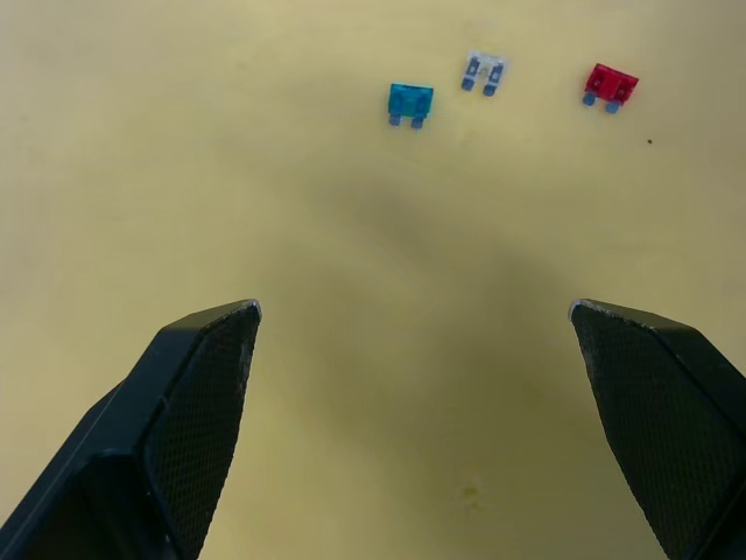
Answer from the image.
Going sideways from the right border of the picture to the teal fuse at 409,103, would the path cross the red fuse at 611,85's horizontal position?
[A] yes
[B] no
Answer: [A] yes
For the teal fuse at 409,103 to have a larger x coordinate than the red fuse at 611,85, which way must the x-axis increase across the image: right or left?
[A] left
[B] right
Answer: [A] left
